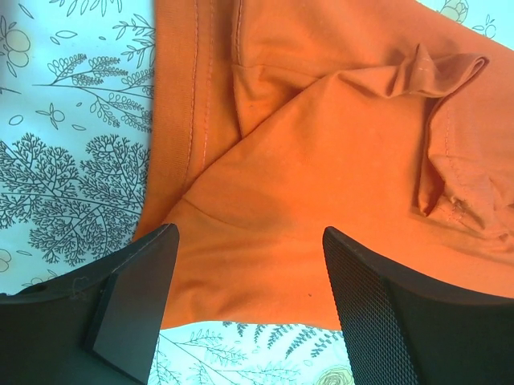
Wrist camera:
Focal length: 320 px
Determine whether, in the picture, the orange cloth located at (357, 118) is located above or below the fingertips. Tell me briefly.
The orange cloth located at (357, 118) appears above the fingertips in the picture.
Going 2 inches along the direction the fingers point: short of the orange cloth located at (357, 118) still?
yes
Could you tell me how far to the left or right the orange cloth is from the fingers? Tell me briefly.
2.4 inches right, roughly.
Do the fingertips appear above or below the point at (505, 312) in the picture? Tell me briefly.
In the picture, the fingertips are above the point at (505, 312).
